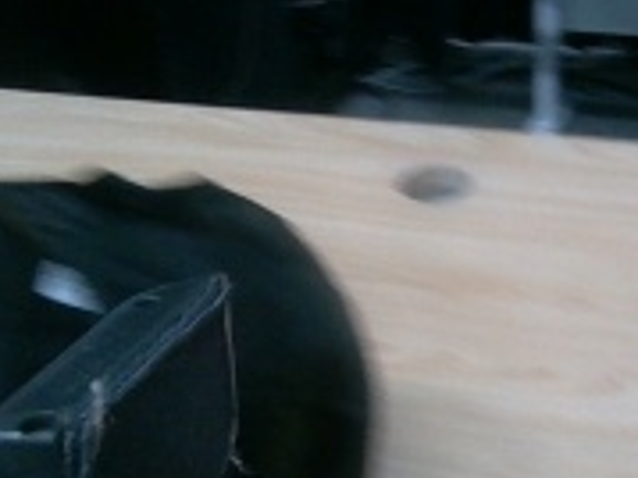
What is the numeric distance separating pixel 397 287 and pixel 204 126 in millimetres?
284

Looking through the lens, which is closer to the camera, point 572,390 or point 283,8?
point 572,390

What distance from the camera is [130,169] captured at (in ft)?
2.004

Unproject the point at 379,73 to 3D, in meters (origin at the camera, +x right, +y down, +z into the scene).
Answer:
(0.183, -0.480, 2.288)

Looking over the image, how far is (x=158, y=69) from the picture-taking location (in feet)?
6.372

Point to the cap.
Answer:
(244, 394)

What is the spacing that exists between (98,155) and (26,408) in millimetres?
591

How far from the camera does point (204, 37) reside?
183.9 centimetres

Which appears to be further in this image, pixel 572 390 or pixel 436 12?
pixel 436 12

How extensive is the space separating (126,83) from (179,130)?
137.9cm

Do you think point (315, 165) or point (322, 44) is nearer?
point (315, 165)

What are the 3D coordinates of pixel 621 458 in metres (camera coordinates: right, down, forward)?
(0.130, 0.095, 0.313)

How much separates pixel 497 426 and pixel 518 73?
1962mm

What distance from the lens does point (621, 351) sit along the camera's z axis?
368mm

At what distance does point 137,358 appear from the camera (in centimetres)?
7.9

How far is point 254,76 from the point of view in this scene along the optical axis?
6.111 feet

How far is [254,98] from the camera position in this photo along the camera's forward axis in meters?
1.901

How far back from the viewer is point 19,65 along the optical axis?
1.778m
